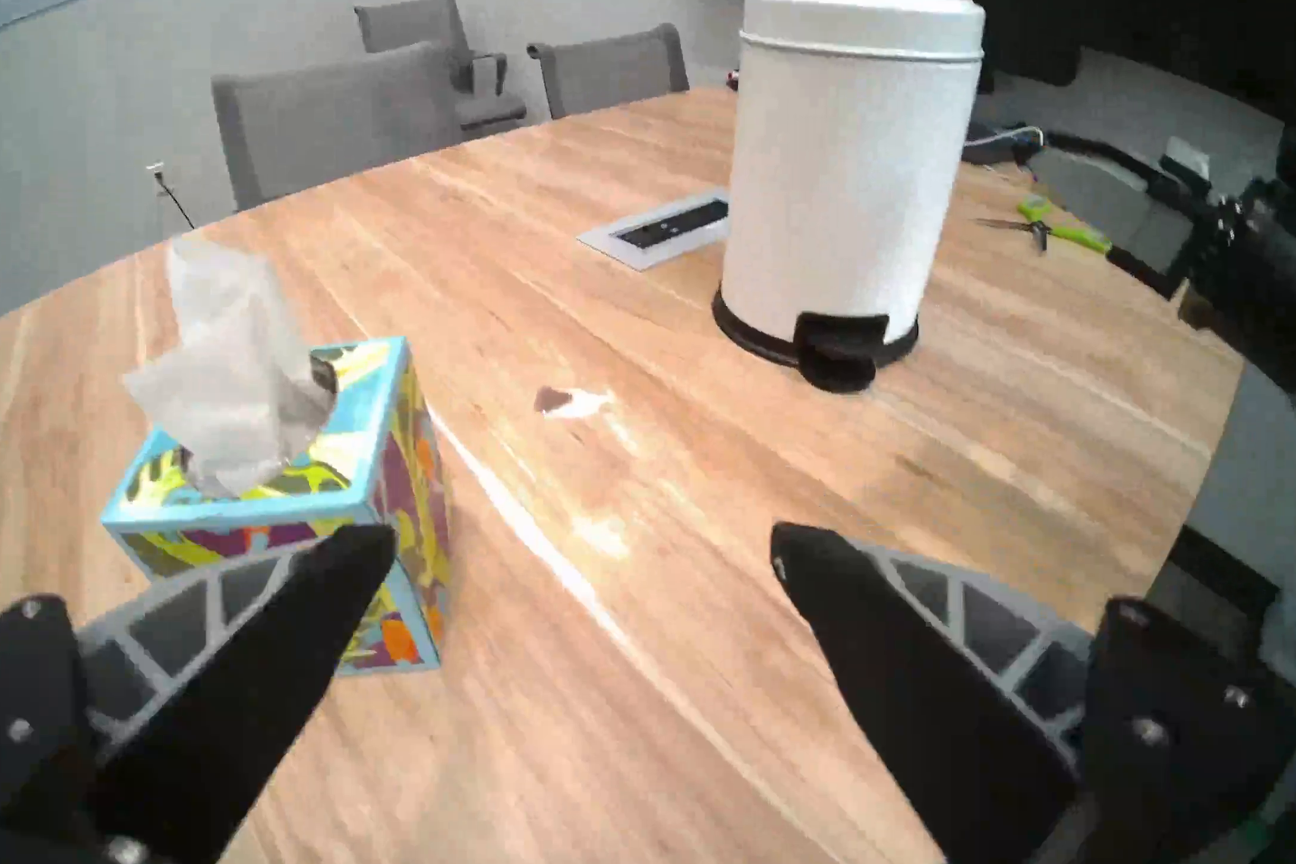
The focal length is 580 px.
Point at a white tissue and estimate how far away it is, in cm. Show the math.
Position in the image: (239, 397)
Opposite edges: (169, 285), (291, 460)
Apparent span = sqrt((291 - 169)^2 + (460 - 285)^2) = 213 px
Real span ≈ 7.8 cm
Distance from the camera = focal length * real span / apparent span = 580 * 7.8 / 213 = 21.2 cm
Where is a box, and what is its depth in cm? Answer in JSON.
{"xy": [371, 467], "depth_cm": 21.9}
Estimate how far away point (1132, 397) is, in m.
0.409
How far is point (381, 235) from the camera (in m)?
0.729
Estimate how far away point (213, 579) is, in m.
0.076
